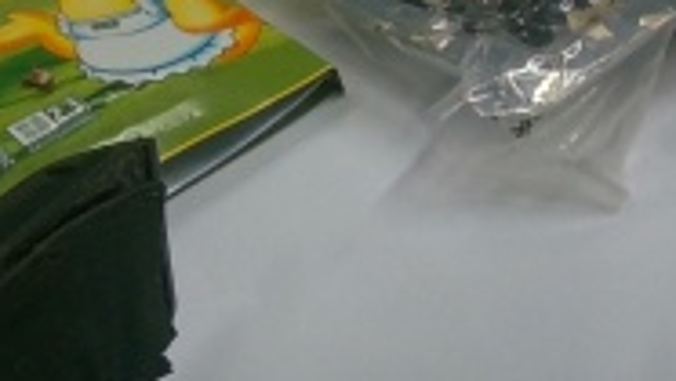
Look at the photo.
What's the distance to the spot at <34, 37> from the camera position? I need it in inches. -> 9.2 in.
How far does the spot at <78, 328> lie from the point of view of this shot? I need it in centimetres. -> 7.6 cm.
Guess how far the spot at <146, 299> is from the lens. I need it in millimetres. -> 87 mm.
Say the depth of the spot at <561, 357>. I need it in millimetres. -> 167 mm.
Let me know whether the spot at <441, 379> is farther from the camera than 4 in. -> Yes.
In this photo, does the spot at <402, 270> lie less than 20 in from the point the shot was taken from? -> Yes.
